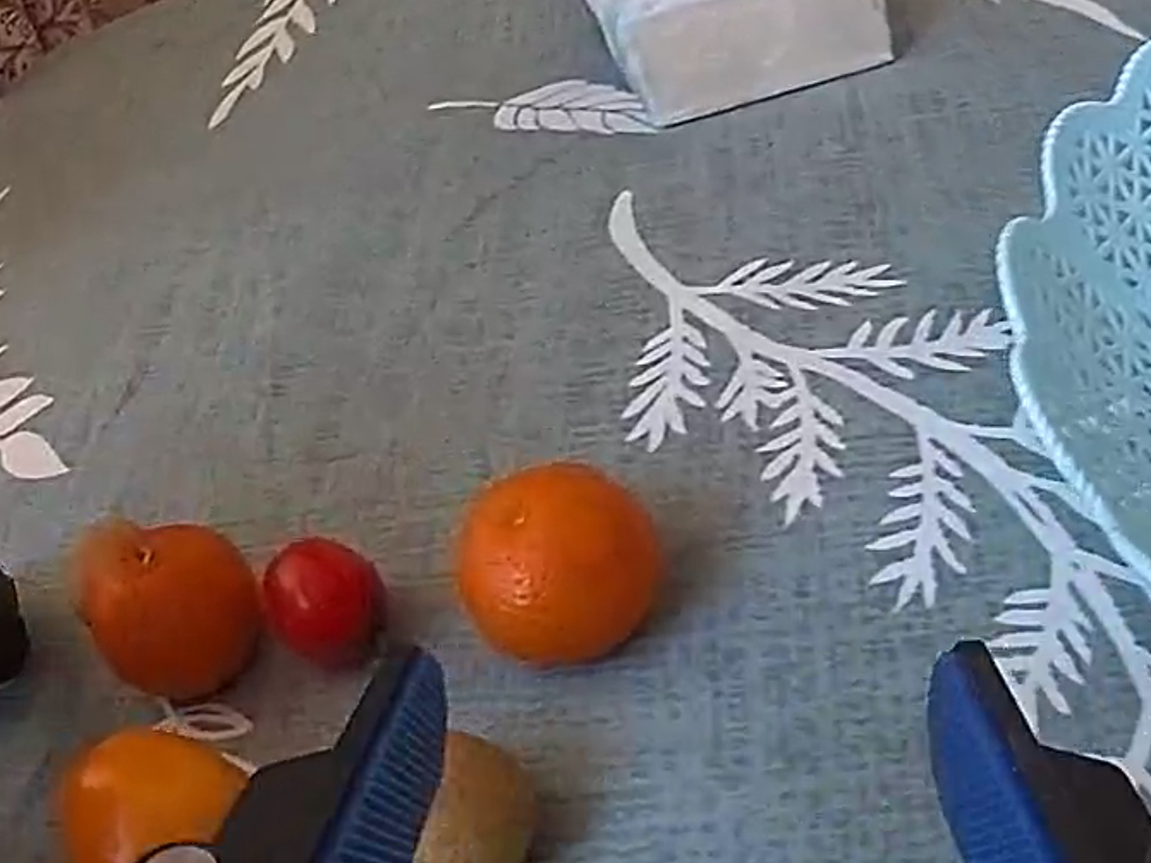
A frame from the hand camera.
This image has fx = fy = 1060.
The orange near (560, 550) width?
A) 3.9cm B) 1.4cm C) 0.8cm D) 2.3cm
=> A)
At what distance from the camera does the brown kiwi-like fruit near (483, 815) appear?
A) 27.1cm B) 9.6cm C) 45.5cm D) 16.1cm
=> D)
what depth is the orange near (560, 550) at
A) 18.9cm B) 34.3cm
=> A)
